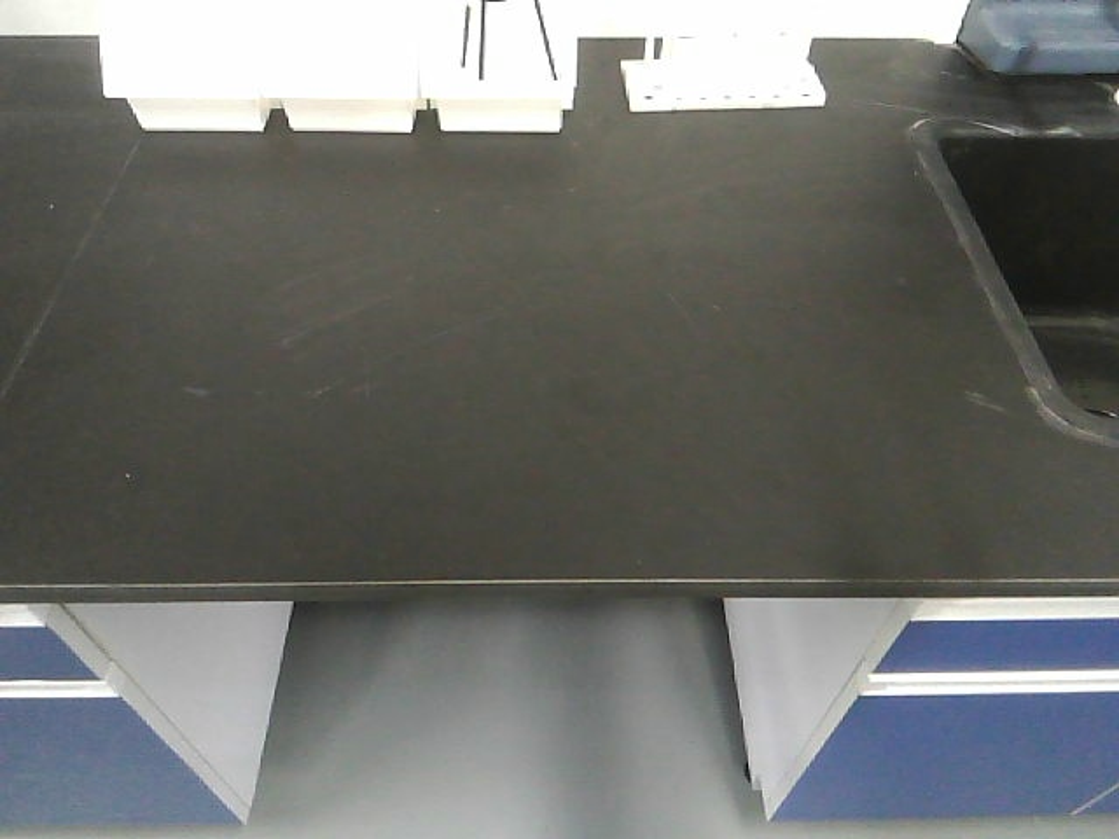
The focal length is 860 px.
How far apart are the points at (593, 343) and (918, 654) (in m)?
0.380
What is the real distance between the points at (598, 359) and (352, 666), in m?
0.847
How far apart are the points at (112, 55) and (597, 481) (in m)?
0.675
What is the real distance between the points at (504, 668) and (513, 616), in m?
0.089
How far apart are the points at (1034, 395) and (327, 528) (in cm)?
55.8
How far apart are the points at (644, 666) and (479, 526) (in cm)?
81.6
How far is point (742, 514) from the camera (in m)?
0.612
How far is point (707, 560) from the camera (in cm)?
59.1
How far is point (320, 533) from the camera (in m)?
0.604
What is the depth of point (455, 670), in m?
1.340
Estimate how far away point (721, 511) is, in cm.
61.5
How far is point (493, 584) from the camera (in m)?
0.581
